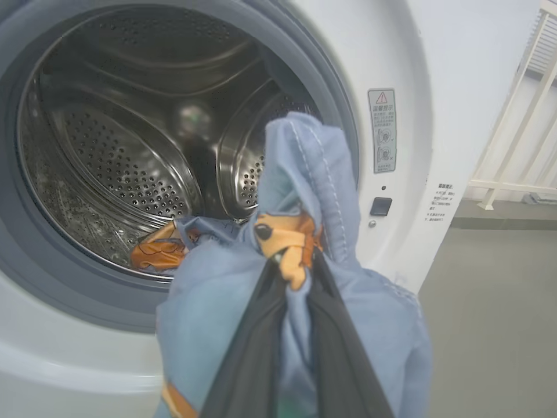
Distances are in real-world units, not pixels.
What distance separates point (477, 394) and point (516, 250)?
3.231 feet

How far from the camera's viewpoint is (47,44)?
9.16 inches

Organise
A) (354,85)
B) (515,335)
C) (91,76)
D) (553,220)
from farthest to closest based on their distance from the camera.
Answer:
(553,220)
(515,335)
(91,76)
(354,85)

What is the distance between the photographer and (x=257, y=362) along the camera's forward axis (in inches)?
2.40

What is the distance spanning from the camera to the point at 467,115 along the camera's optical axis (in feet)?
0.857

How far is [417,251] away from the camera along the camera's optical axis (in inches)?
12.94

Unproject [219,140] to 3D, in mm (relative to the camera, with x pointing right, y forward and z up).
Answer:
(-118, 600, 138)

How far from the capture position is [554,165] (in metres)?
1.465

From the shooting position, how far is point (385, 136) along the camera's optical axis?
27.2 centimetres

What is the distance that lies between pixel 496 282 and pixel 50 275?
1295mm

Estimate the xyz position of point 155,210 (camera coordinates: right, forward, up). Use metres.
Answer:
(-0.266, 0.646, -0.004)

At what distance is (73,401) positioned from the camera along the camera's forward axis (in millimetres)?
315

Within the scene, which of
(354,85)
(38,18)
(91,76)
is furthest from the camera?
(91,76)

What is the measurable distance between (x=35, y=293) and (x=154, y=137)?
381mm

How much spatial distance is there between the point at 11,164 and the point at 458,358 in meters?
0.924

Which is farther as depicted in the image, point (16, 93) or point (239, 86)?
point (239, 86)

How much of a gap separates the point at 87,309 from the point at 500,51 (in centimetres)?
45.7

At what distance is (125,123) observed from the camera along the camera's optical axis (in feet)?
1.844

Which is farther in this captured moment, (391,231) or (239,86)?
(239,86)

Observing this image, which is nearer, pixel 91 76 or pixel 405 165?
pixel 405 165

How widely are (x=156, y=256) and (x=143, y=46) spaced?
352 mm

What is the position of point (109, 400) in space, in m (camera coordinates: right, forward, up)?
(-0.196, 0.328, -0.223)

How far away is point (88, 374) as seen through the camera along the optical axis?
31.4cm
